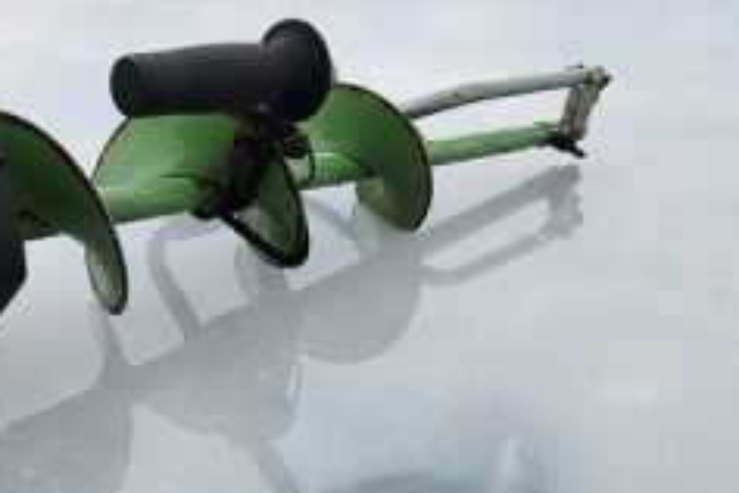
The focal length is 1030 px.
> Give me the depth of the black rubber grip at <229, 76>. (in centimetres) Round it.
about 63 centimeters
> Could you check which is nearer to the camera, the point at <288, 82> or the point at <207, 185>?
the point at <288, 82>
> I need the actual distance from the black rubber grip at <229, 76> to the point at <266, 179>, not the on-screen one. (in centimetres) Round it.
about 18 centimeters
